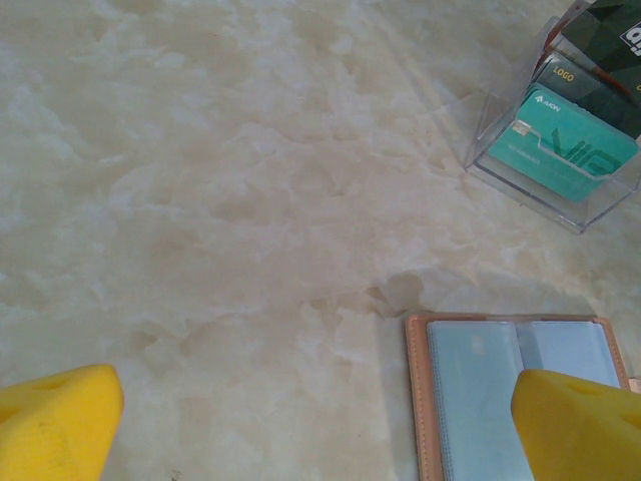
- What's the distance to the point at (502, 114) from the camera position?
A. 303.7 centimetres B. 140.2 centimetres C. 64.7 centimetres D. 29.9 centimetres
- D
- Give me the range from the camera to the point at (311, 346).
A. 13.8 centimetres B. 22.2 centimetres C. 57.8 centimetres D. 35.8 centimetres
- B
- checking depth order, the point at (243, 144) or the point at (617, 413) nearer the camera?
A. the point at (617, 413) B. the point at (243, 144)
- A
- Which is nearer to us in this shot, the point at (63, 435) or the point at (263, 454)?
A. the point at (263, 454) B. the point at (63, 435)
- B
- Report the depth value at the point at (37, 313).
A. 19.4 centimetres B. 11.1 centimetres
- A
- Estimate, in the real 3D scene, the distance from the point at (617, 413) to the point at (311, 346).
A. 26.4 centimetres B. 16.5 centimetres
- B
